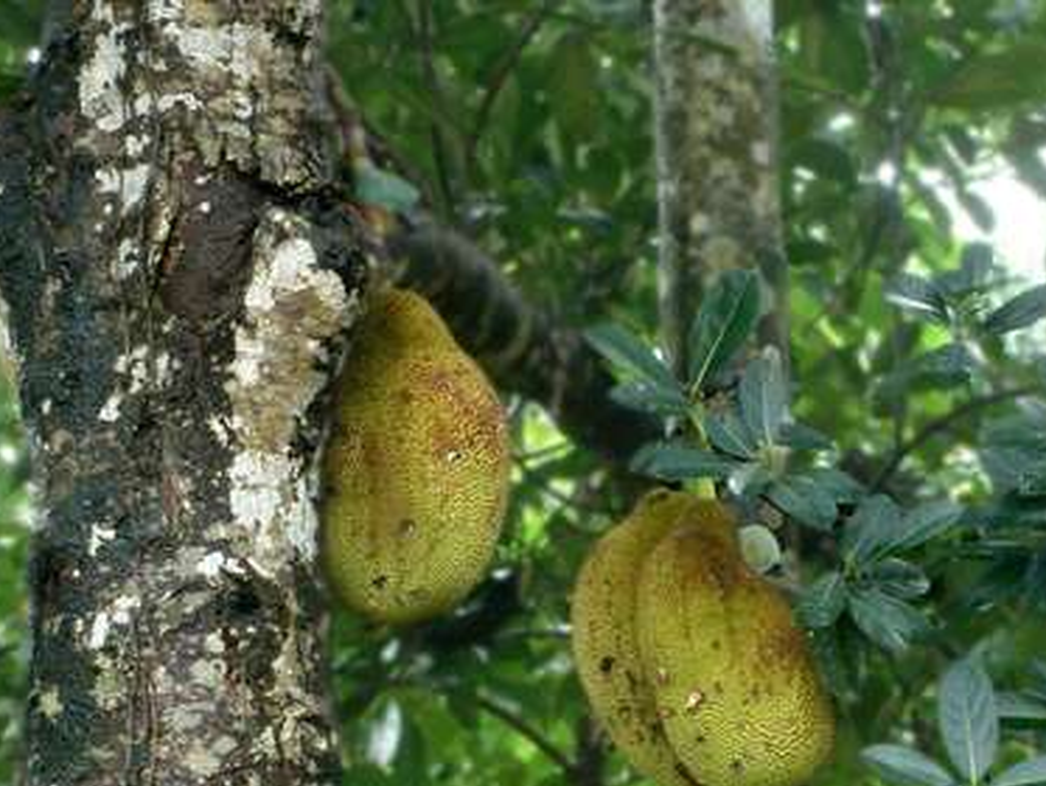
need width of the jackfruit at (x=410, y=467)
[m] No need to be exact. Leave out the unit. 0.2
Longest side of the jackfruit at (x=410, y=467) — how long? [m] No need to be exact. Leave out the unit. 0.4
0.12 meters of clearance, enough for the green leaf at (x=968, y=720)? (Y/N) Y
